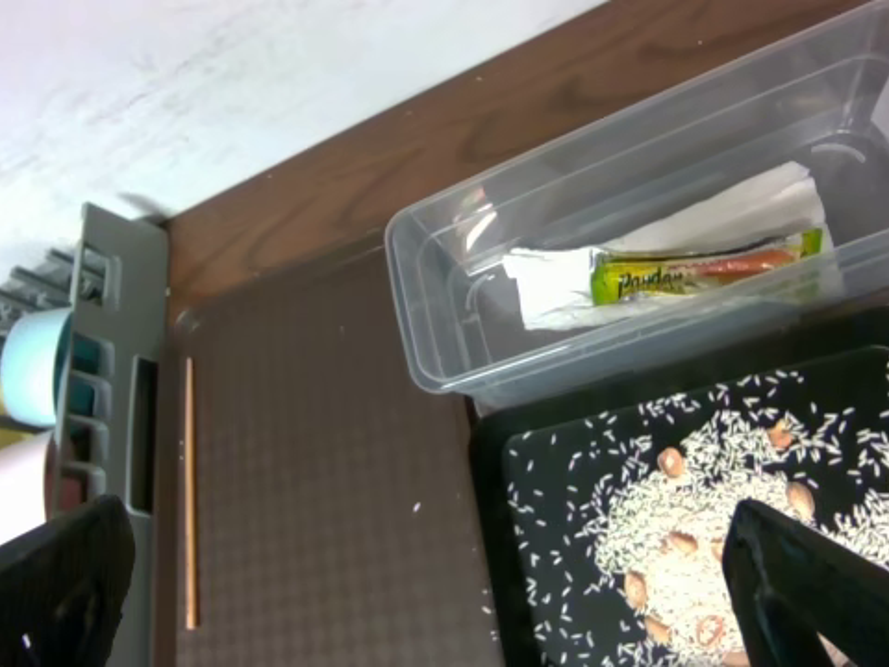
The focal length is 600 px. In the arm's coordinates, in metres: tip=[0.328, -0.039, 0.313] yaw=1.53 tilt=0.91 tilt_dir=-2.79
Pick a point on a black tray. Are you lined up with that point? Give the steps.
Black tray: pixel (839, 349)
Going straight down, the gripper lands at: (652, 572)
Error right in the picture ≈ 0.122 m
Error up in the picture ≈ 0.123 m
Picture right, in the arm's axes = (cos(yaw), sin(yaw)) = (cos(1.53), sin(1.53)) = (0.041, 0.999)
Picture up, in the arm's axes = (-sin(yaw), cos(yaw)) = (-0.999, 0.041)
Move = error right × picture right + error up × picture up = 0.122 × (0.041, 0.999) + 0.123 × (-0.999, 0.041) = (-0.118, 0.127) m
Target = tip + move = (0.328, -0.039) + (-0.118, 0.127) = (0.210, 0.088) m
Distance to move = √((-0.118)² + 0.127²) = 0.173 m
Lined up (within 0.02 m)? 0.173 ≥ 0.02, so no
